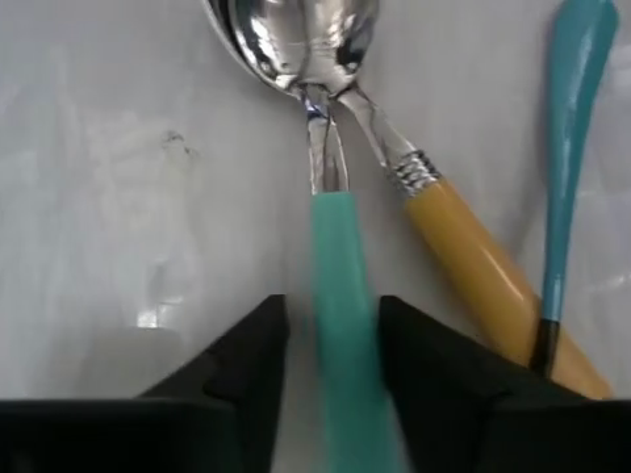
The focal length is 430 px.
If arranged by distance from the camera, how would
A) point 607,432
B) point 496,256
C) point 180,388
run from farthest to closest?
1. point 496,256
2. point 180,388
3. point 607,432

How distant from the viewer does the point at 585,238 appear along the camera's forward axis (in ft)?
0.381

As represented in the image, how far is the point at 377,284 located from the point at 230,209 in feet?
0.145

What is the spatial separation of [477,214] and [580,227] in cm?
2.7

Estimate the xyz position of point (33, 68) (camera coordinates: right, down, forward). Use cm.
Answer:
(-7.9, -4.7, 11.4)

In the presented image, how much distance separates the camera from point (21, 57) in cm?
11.4

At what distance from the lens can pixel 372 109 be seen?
114mm

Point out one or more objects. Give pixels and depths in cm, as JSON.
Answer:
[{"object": "teal handle", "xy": [571, 132], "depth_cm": 11.7}, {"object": "orange handle", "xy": [484, 263], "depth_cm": 10.6}]

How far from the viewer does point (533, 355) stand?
0.338 ft

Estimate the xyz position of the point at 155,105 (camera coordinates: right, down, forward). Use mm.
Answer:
(-44, -36, 115)

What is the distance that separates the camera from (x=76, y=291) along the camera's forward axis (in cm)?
10.8

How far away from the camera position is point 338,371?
0.100 metres

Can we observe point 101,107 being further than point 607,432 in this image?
Yes

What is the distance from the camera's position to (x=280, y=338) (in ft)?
0.293

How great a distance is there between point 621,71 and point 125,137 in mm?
138

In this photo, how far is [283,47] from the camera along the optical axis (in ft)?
0.357

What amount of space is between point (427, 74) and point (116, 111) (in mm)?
87

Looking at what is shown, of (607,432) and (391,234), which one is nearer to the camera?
(607,432)
